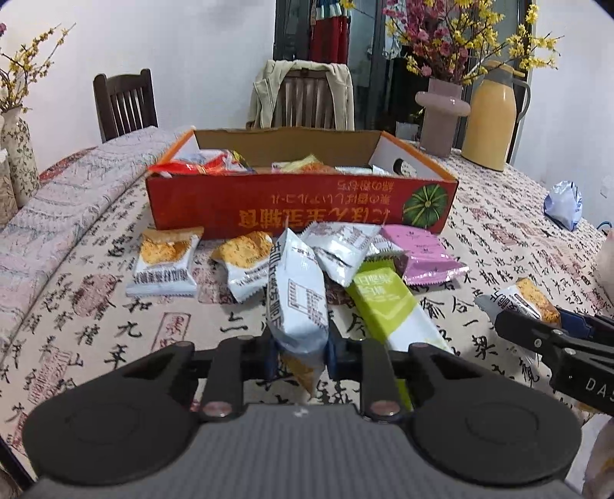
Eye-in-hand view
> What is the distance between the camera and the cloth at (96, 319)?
181 mm from the camera.
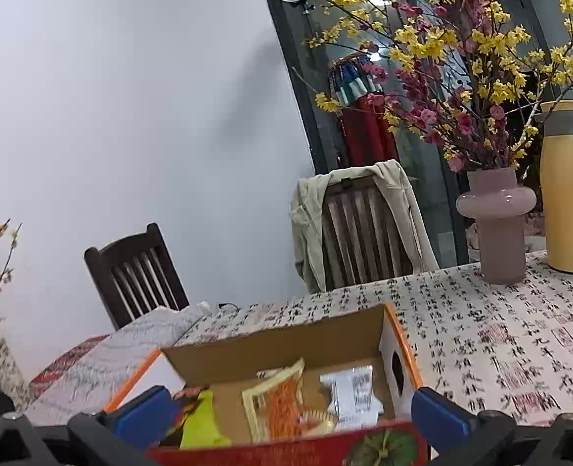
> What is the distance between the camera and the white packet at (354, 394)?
350 mm from the camera.
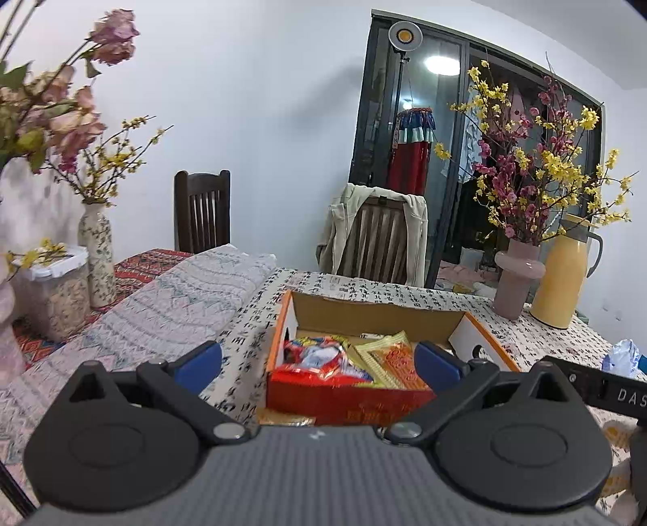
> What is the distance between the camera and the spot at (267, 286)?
673 mm from the camera.
